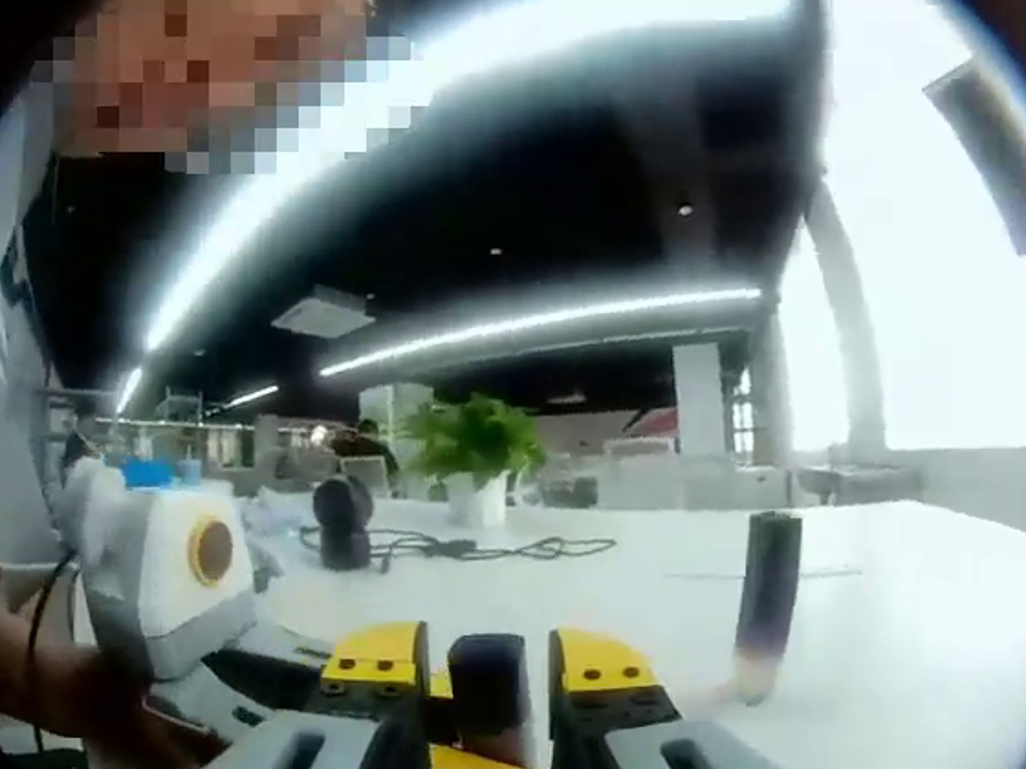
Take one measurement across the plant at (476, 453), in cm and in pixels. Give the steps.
Real size ≈ 19.3 cm
Edge pixels: (459, 406), (486, 481)
Apparent size = sqrt((486 - 459)^2 + (481 - 406)^2) = 80 px
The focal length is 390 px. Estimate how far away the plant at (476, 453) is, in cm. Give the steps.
Depth = focal length * real size / apparent size = 390 * 19.3 / 80 = 94.1 cm
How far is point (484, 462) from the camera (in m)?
0.895
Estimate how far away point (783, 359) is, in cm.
341.2
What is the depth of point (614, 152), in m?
1.900
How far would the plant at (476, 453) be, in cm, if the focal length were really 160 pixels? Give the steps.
Depth = focal length * real size / apparent size = 160 * 19.3 / 80 = 38.6 cm
